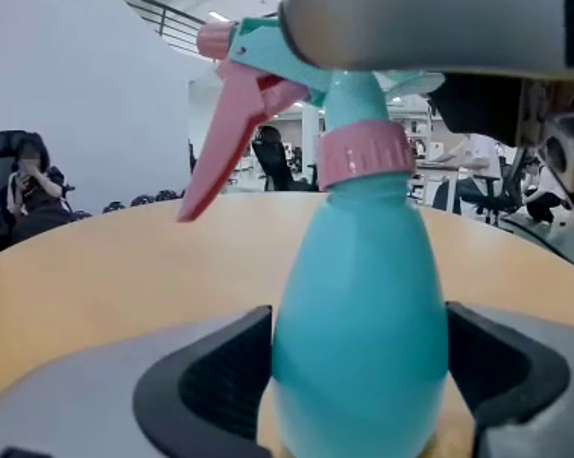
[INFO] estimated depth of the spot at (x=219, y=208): 0.588 metres
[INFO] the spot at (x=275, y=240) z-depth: 0.386 metres
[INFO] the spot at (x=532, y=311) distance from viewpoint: 0.138 metres
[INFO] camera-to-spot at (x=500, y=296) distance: 0.172 metres
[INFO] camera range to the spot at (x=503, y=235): 0.294 metres
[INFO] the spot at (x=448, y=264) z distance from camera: 0.254 metres
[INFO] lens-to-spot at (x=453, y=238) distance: 0.325 metres
